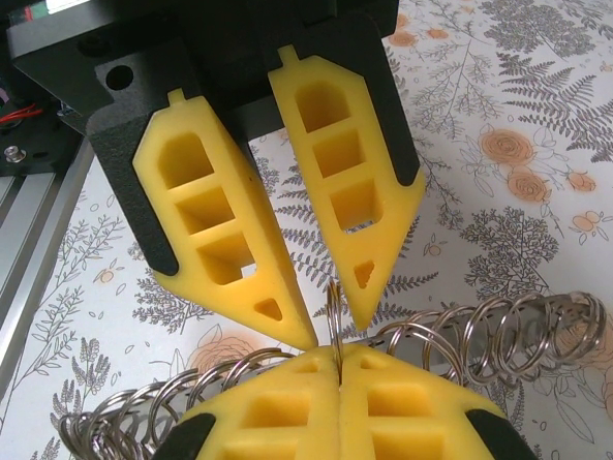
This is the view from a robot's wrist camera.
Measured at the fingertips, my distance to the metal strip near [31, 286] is 9.5 inches.
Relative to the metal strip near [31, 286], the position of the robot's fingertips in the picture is lower.
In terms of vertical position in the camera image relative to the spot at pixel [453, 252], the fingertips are further down.
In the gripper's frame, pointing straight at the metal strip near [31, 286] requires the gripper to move down.
